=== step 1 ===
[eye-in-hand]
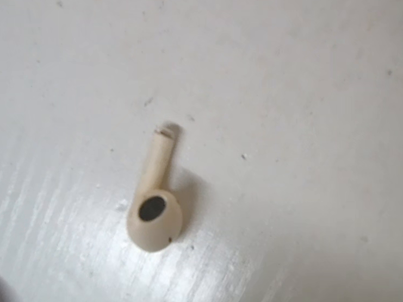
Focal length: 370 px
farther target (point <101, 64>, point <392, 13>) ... Point <101, 64>.
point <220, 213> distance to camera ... 4.0 inches.
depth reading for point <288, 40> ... 3.9 inches.
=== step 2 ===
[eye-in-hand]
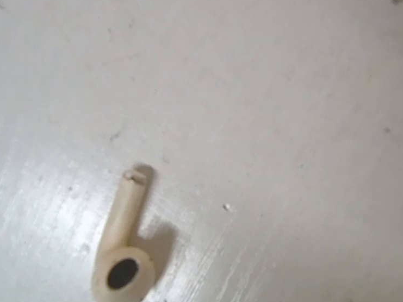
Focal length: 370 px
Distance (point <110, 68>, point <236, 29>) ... 1.2 inches.
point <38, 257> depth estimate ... 3.9 inches.
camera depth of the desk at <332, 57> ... 3.3 inches.
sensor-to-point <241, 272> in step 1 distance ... 3.9 inches.
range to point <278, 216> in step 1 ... 3.8 inches.
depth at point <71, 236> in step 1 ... 4.6 inches.
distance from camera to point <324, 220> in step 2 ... 3.4 inches.
